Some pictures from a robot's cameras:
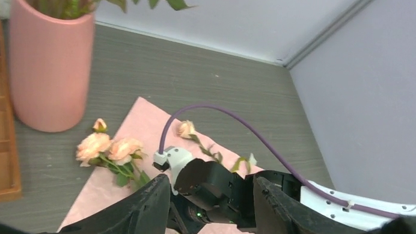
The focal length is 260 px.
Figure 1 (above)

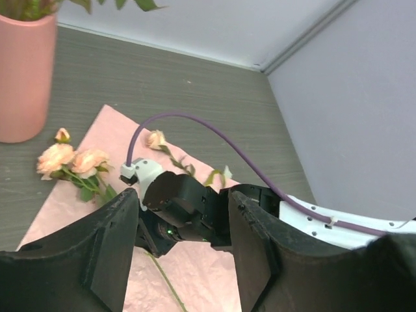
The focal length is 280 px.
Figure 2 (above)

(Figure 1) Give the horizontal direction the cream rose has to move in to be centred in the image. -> right
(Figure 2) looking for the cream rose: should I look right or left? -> left
